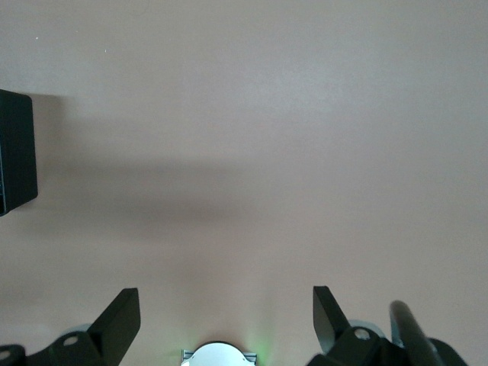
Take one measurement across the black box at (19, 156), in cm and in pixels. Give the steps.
Actual size ≈ 22.0 cm
Edges: (19, 94), (19, 205)
Size in the image = 205 − 94 = 111 px
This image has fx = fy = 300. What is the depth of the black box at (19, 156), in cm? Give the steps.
Distance from the camera = focal length × actual size ÷ size in the image = 300 × 22.0 ÷ 111 = 59.5 cm
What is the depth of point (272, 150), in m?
0.63
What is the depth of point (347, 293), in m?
0.69
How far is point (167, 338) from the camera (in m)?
0.73
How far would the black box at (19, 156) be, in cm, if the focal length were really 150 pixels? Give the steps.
Distance from the camera = focal length × actual size ÷ size in the image = 150 × 22.0 ÷ 111 = 29.7 cm
